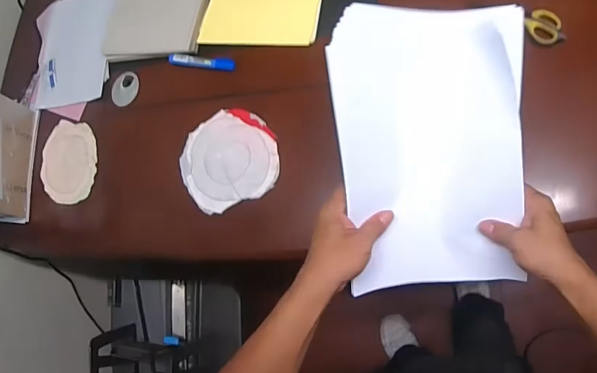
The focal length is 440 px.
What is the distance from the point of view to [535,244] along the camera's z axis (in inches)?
15.53

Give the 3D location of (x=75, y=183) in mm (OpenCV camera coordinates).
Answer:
(-435, 9, 784)

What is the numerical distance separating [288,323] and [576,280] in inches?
11.28

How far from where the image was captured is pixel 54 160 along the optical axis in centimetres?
80.9

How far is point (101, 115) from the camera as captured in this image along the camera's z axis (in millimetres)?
803

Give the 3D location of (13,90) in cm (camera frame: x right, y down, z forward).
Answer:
(-71.0, -19.6, 90.1)

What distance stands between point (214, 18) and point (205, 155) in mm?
254

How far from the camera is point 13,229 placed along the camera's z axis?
32.90 inches

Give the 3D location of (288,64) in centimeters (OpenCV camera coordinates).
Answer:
(-2.0, -19.7, 70.4)

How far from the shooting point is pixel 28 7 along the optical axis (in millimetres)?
970

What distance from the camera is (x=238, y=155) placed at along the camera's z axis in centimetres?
69.1

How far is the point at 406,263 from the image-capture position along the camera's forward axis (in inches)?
19.27

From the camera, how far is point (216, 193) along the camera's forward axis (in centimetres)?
69.5

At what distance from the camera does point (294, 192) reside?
2.226ft
